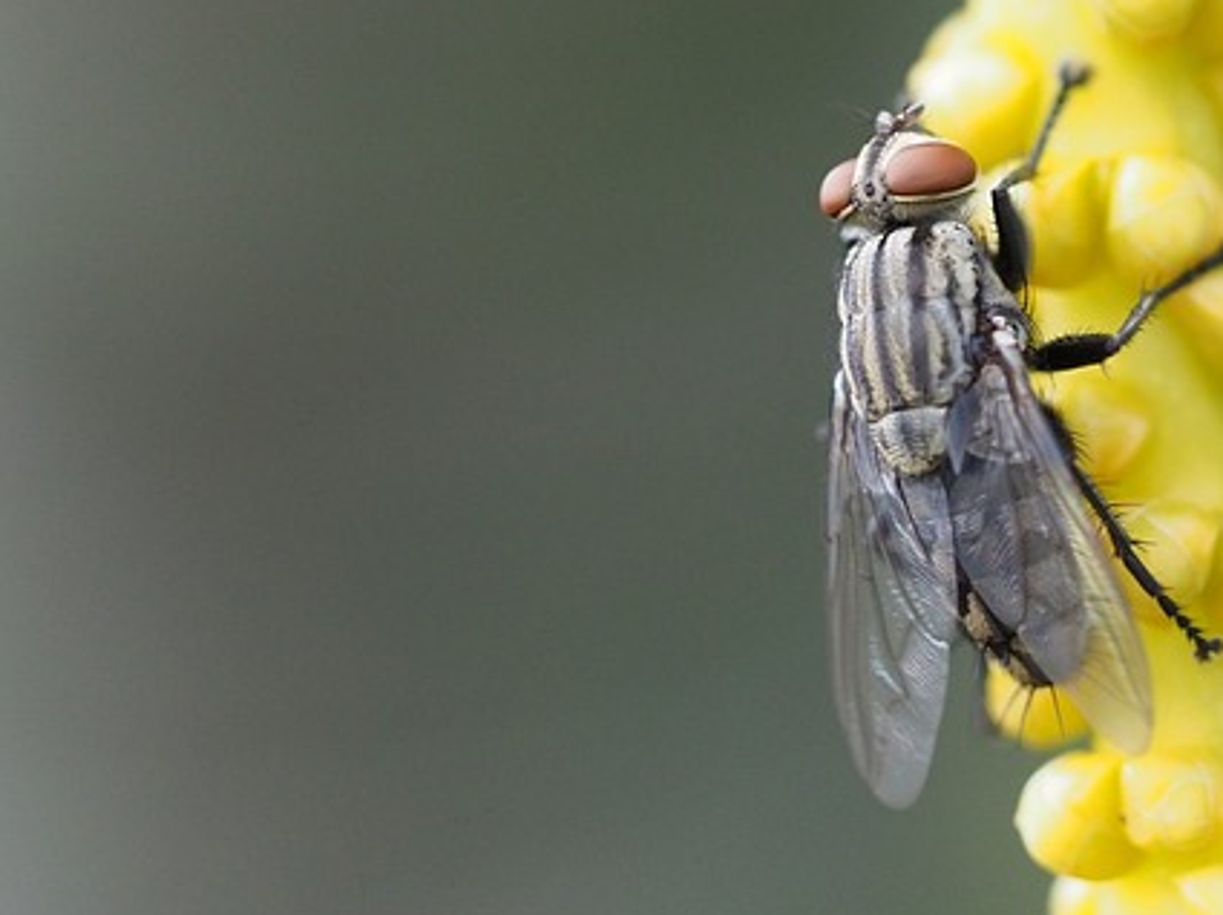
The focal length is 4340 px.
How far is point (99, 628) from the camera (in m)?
0.096
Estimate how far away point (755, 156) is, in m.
0.109
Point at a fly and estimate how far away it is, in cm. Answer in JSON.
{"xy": [965, 464], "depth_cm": 8.3}
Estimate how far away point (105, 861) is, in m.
0.098
